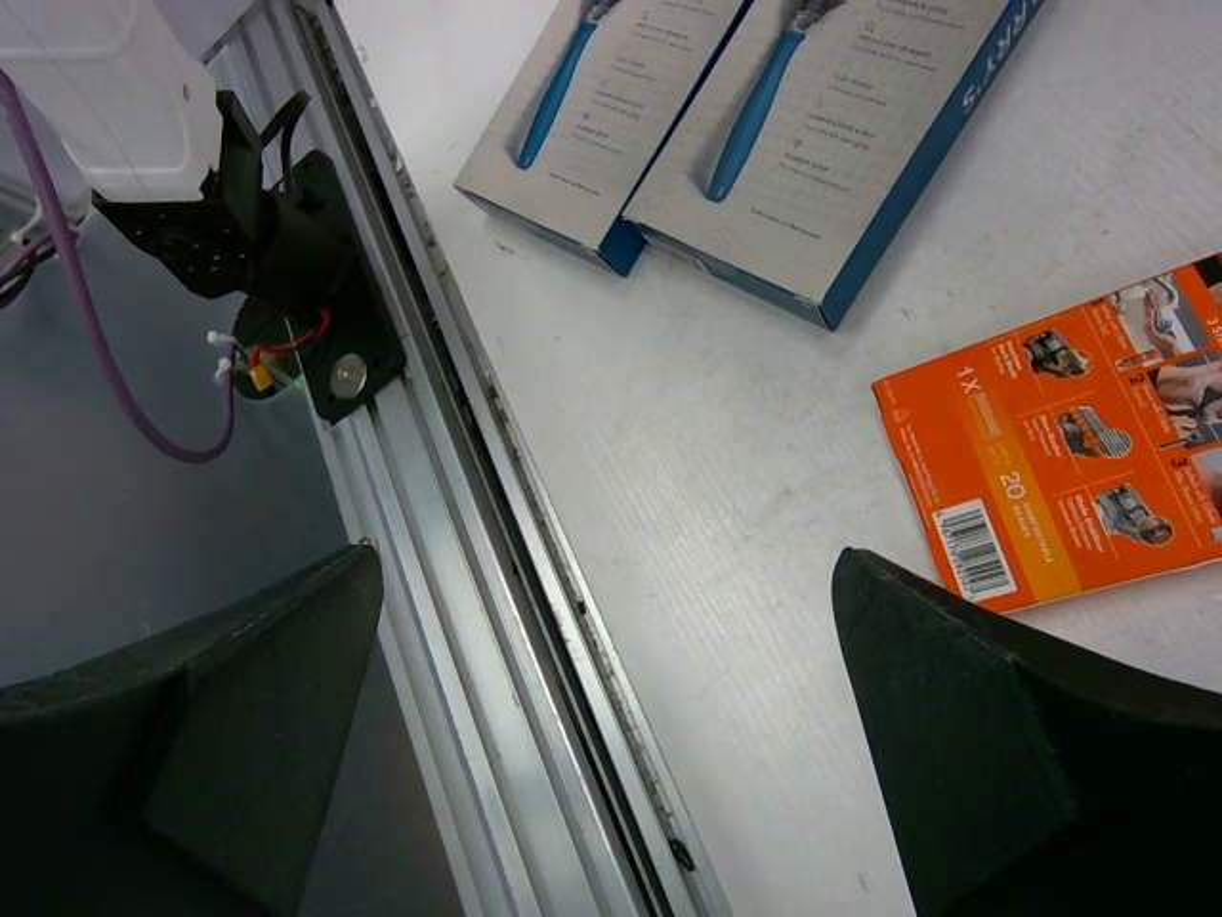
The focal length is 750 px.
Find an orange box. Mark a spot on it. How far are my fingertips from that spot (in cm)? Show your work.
Where the fingertips would meet: at (592, 551), depth ≈ 14.9 cm
Orange box: at (1058, 444), depth ≈ 26.5 cm
Forward = object depth - fingertip depth = 26.5 - 14.9 = 11.6 cm
Right of the fingertips ≈ 16.4 cm
Down from the fingertips ≈ -2.3 cm
Distance = √(forward² + right² + down²) = √(11.6² + 16.4² + (-2.3)²) = 20.2 cm
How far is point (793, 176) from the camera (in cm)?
32.4
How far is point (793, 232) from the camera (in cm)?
31.9
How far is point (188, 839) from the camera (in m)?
0.083
